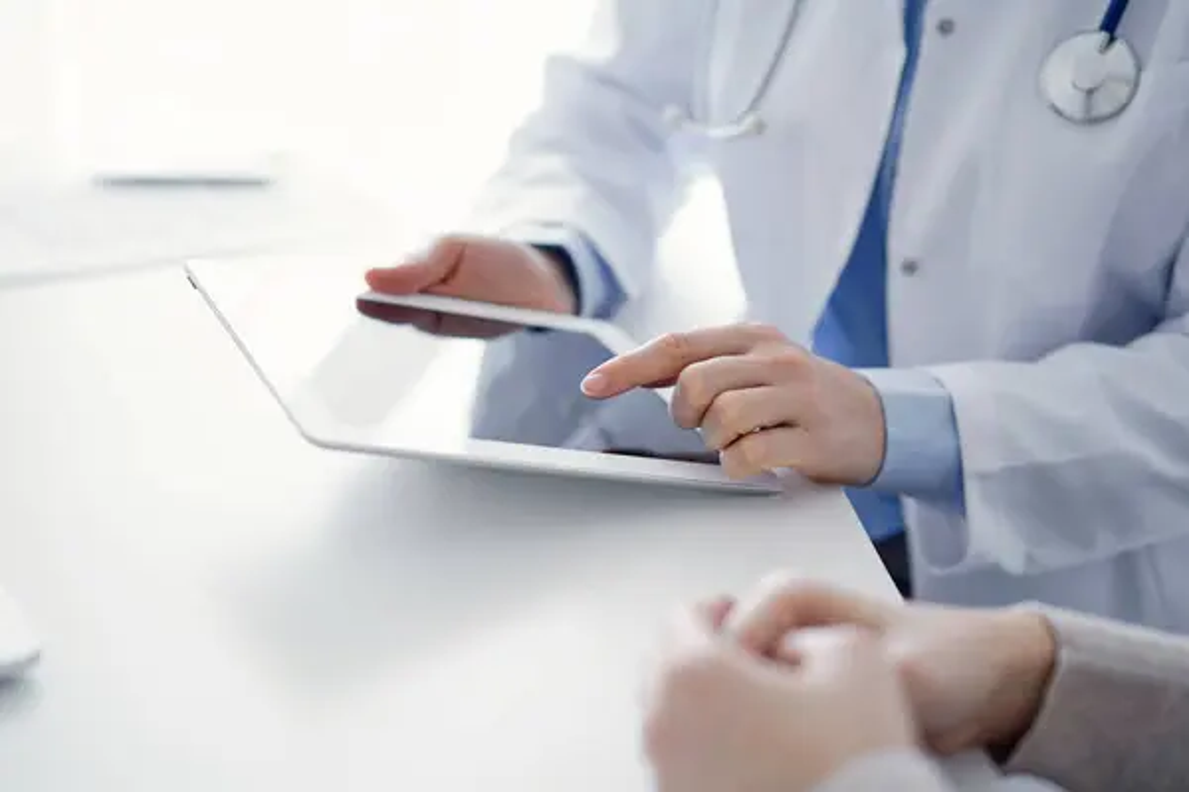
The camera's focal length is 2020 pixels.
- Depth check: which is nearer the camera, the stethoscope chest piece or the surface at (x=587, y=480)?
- The surface at (x=587, y=480)
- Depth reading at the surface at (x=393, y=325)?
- 87.5 cm
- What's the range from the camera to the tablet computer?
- 81.9 cm
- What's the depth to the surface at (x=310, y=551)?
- 73.1 cm
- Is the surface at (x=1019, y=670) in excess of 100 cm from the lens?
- No
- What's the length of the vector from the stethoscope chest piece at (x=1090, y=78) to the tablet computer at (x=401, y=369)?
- 34.0 cm
